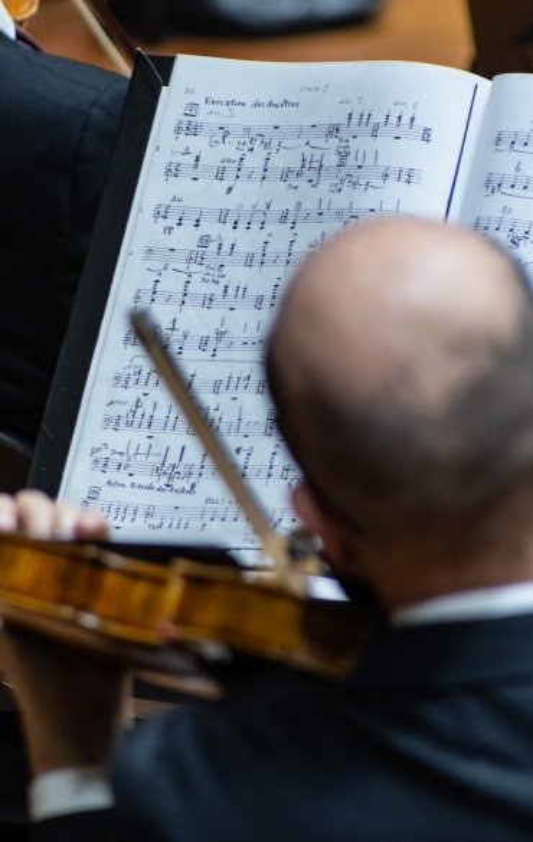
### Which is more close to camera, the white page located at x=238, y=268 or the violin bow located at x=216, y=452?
the violin bow

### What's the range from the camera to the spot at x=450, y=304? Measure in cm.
approximately 79.0 cm

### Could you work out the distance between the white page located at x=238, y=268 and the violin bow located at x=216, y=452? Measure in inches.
approximately 10.1 in

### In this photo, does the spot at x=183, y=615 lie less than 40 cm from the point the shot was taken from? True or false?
false

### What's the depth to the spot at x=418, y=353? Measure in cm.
approximately 78.5 cm

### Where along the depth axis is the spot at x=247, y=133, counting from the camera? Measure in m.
approximately 1.229 m

